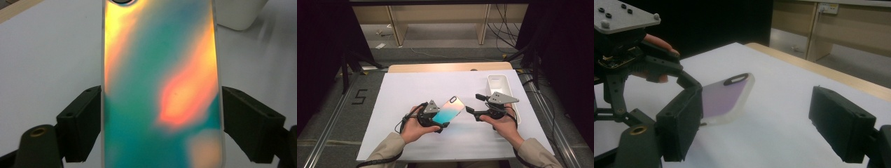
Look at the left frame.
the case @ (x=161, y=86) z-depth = 80 millimeters
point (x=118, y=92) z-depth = 79 millimeters
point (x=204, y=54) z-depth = 82 millimeters
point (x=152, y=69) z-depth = 80 millimeters
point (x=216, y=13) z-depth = 255 millimeters
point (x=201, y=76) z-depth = 81 millimeters
